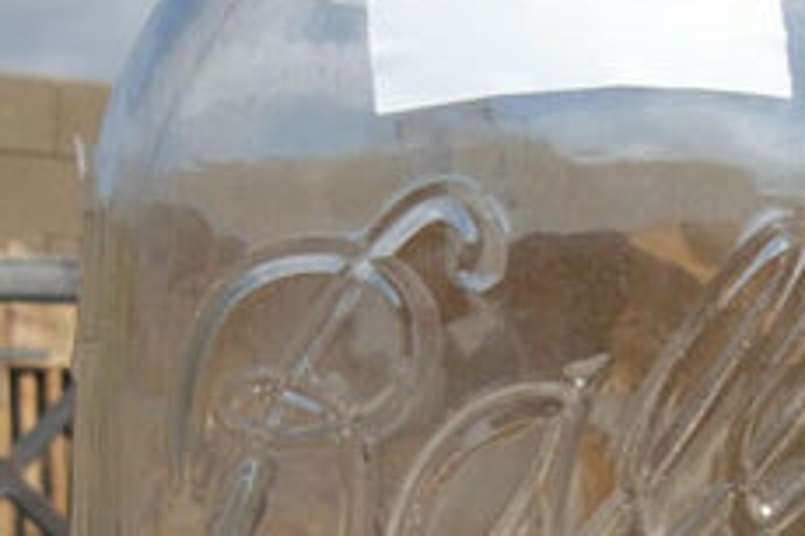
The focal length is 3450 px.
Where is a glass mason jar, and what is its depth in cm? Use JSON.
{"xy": [547, 520], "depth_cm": 41.1}
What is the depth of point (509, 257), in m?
0.41
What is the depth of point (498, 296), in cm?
40.9
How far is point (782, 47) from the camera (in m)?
0.41
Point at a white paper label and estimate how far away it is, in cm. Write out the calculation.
Location: (579, 36)
Edge pixels: (372, 43), (785, 29)
Size in pixels = sqrt((785 - 372)**2 + (43 - 29)**2) = 413 px
True size ~ 4.8 cm
Distance = focal length * true size / size in pixels = 3450 * 4.8 / 413 = 40.1 cm
